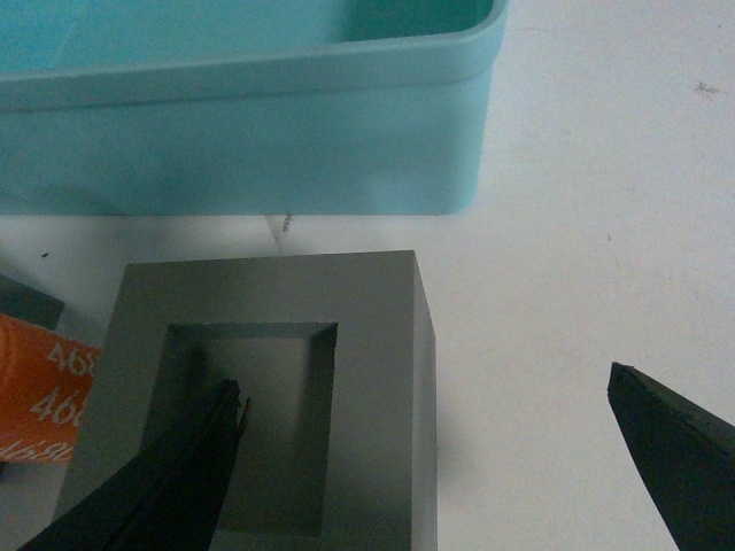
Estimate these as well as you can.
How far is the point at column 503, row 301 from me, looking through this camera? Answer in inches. 7.7 inches
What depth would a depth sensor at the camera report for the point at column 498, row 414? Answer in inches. 7.1 inches
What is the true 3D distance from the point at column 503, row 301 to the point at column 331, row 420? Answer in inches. 4.5 inches
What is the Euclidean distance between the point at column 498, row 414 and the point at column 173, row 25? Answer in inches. 13.1 inches
